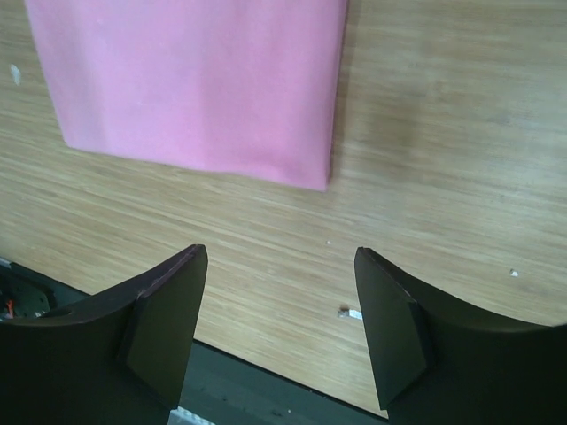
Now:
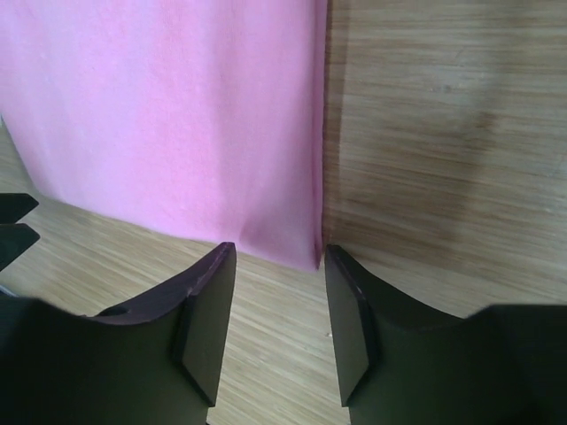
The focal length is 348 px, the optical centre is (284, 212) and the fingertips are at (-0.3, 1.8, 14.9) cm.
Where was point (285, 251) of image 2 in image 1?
[303, 176]
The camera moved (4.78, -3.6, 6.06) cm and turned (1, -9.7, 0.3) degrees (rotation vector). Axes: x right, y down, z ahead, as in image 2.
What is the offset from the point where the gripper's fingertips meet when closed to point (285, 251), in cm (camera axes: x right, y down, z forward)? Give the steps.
Match in image 1: (303, 176)
Lens distortion: small
With the camera's turn undone = (303, 176) rotated by (-1, 9.7, -0.3) degrees = (363, 181)
Parallax in x = 363 - 285 = 78 px
Pixels from centre = 363 - 284 = 79 px
Depth = (focal length × move right - pixels from centre × move ahead) / parallax = (348 × 4.78 - 79 × 6.06) / 78 = (1663.44 - 478.74) / 78 = 1184.7 / 78 = 15.2 cm
Right of the camera = (x - centre x) × depth / focal length = (285 - 284) × 15.2 / 348 = 0.0 cm
Down from the camera = (y - centre y) × depth / focal length = (251 - 212) × 15.2 / 348 = 1.7 cm
Offset = (right, down, depth) - fingertips = (0.0, 1.7, 15.2) - (-0.3, 1.8, 14.9) = (0.3, -0.1, 0.3) cm
Between the fingers? yes
